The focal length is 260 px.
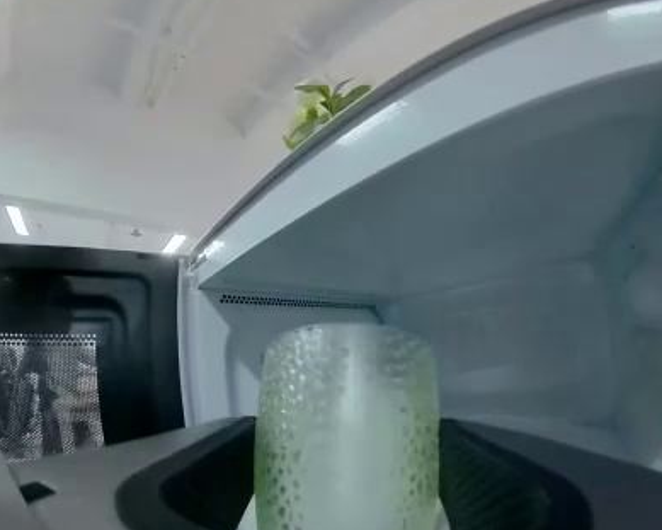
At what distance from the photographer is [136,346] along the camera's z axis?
0.159m

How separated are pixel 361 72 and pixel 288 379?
126.82 inches

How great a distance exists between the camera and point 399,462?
5.8 cm

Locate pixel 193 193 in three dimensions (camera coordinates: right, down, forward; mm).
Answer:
(-1511, -806, 2648)

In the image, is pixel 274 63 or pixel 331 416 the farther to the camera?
pixel 274 63

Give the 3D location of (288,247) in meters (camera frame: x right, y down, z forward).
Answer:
(-0.024, -0.010, 0.144)

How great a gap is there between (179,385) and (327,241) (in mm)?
154

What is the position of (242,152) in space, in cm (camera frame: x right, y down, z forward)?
(-113.0, -144.4, 312.5)

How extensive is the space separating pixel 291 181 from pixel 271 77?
3.082m

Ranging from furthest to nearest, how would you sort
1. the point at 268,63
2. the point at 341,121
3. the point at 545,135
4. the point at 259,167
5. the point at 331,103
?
the point at 259,167
the point at 268,63
the point at 331,103
the point at 341,121
the point at 545,135

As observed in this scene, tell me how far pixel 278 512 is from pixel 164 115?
3.487m

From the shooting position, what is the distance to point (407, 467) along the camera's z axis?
58mm

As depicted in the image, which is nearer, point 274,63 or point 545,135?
point 545,135

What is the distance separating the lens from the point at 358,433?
0.199 ft

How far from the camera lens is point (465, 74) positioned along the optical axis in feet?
0.209

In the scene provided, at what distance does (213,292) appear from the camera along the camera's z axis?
0.196 m

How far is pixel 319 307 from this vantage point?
28.5 cm

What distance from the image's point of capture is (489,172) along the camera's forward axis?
8.1cm

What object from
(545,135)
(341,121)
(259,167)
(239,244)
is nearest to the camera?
(545,135)

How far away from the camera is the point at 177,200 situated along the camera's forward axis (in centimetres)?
251.4

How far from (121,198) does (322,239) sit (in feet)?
9.441

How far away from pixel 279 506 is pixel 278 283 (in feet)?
0.580

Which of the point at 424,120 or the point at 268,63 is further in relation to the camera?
the point at 268,63
